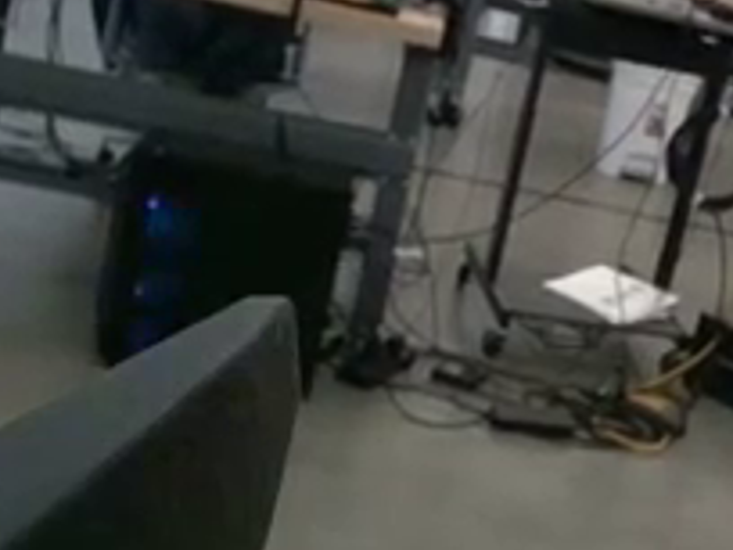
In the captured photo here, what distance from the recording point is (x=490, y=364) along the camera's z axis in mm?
2773

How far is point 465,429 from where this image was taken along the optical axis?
2.55m

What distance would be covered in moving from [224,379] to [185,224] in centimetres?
240.3

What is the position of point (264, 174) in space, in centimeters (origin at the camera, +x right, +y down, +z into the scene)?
(-19.4, -20.6, 242.0)

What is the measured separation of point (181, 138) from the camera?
2.42m

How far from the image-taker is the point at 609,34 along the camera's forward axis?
2479 millimetres

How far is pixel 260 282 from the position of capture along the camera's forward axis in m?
2.53

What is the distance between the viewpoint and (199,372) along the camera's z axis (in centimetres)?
9.2

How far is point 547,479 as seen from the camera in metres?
2.40

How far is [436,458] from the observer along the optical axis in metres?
2.41

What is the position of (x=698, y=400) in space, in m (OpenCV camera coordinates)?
(0.836, 0.319, 2.889)

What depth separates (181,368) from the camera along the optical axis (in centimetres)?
9.3

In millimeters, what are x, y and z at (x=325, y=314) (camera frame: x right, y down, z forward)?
(-75, 79, 2562)
